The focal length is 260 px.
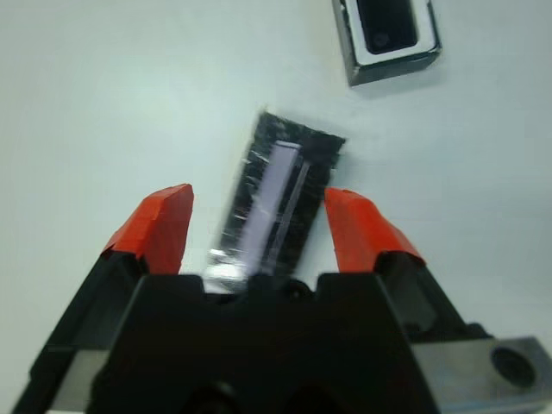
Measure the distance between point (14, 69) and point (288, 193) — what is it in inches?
11.22

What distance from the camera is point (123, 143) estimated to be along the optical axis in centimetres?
21.7

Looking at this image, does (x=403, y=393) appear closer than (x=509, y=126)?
Yes

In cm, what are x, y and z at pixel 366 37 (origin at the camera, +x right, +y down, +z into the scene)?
(6.4, -10.7, 15.3)

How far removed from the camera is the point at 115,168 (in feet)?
0.723

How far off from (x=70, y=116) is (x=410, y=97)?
0.892 feet

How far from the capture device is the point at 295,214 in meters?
0.168

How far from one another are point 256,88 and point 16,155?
235mm

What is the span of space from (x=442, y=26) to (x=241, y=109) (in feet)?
0.475

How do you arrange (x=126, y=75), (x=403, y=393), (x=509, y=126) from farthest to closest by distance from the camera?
(x=126, y=75) > (x=509, y=126) > (x=403, y=393)

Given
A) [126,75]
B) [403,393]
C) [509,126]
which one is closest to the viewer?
[403,393]

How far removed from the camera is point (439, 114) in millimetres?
171

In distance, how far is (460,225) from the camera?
0.172 m

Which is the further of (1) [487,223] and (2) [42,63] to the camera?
(2) [42,63]

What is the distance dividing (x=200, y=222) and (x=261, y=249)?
0.208 feet

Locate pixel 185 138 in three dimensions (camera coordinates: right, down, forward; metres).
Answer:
(-0.059, -0.062, 0.206)

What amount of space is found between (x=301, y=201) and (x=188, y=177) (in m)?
0.096

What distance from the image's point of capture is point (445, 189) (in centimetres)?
17.3

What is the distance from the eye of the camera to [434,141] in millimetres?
173

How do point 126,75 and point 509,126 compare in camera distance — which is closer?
point 509,126

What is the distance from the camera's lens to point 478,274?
0.563 ft

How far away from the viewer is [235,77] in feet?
0.641

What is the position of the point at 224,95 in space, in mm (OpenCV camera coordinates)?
(-27, -93, 198)
